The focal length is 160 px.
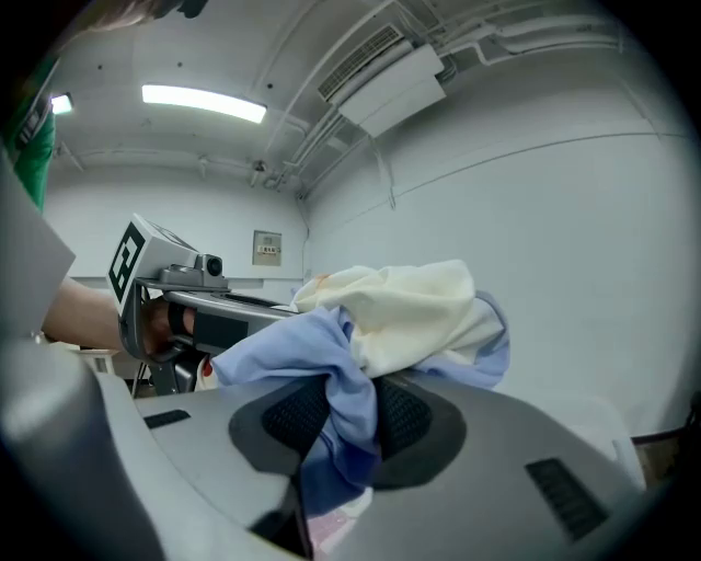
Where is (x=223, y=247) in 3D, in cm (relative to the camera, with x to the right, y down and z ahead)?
(-176.6, -51.8, 197.2)

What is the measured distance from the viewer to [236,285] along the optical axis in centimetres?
212.8

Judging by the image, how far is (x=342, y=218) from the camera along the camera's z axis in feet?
6.893

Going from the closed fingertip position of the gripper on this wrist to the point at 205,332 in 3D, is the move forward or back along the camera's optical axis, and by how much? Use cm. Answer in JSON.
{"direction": "back", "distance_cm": 2.8}

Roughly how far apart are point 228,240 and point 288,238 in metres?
0.949

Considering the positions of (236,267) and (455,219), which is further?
(236,267)

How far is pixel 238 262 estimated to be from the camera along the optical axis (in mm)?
2110

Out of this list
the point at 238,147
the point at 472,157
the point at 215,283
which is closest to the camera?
the point at 215,283

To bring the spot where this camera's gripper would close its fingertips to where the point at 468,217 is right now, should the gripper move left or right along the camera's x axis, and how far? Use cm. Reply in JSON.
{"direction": "right", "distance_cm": 88.1}

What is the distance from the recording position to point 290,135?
1.652 meters

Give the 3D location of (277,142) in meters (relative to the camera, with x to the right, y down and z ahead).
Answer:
(-0.974, -1.899, 1.730)

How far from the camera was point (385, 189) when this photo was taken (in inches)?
62.12

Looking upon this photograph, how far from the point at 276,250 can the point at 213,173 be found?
1.588m

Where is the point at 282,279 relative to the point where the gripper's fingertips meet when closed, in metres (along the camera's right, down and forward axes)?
(-1.089, -0.118, 2.455)

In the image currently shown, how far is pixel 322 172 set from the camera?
2.362 m

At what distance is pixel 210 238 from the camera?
6.051ft

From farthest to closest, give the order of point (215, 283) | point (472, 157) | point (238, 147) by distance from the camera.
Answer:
1. point (238, 147)
2. point (472, 157)
3. point (215, 283)

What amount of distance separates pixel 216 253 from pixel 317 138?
6.523 ft

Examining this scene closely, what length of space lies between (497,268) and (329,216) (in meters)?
2.128

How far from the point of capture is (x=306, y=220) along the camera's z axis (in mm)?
2822

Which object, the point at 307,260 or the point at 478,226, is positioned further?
the point at 307,260

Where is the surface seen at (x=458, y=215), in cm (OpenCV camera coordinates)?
(82.5, -52.4, 108.2)

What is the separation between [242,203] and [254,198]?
21.3cm

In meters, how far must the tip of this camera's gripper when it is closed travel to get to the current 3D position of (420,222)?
1.484

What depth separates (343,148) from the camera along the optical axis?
6.195 ft

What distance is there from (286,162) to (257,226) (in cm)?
103.2

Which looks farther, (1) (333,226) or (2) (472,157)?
(1) (333,226)
